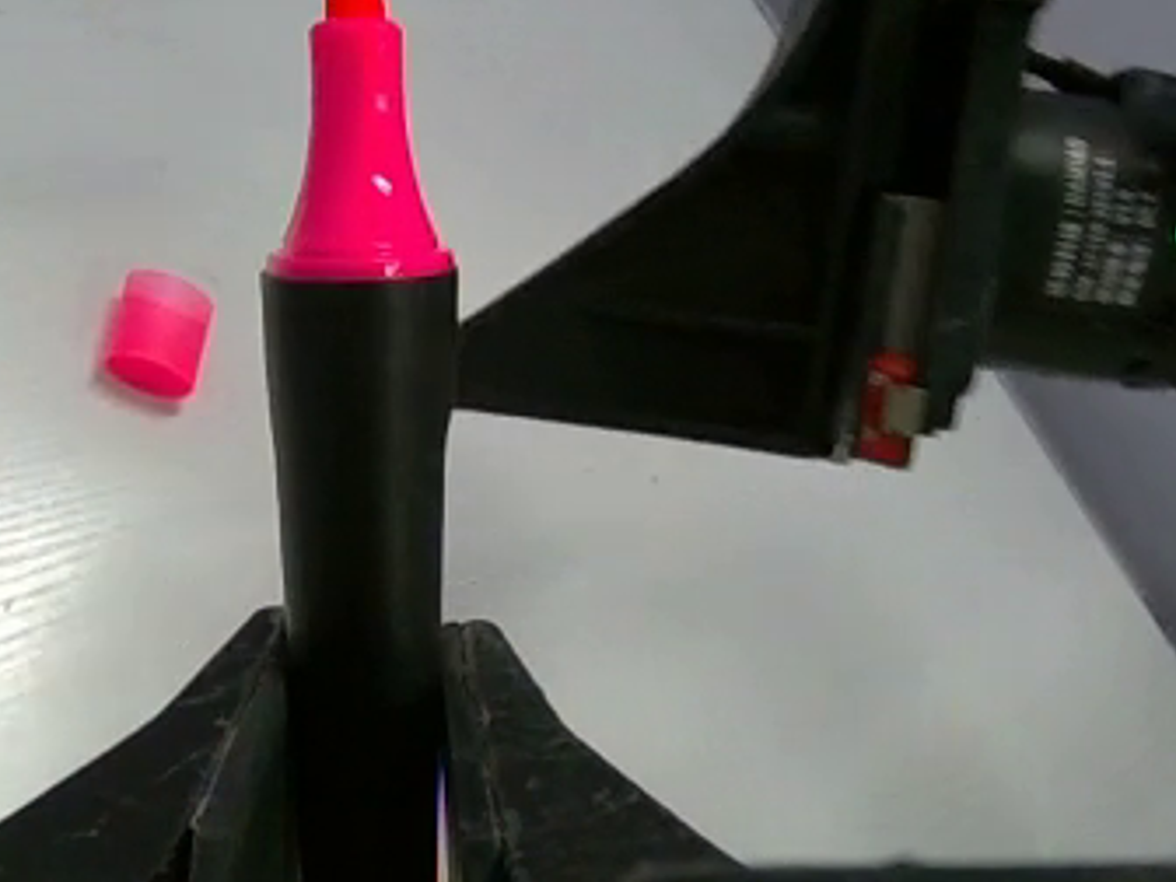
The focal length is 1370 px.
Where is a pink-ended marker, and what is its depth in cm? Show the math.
Position in the image: (362, 288)
Edge pixels: (281, 505), (442, 505)
Apparent size = 442 - 281 = 161 px
Physical size ≈ 1.4 cm
Depth = focal length × physical size / apparent size = 1370 × 1.4 / 161 = 11.9 cm
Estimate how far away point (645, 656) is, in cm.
44.9
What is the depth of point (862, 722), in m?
0.50
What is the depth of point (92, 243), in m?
0.40
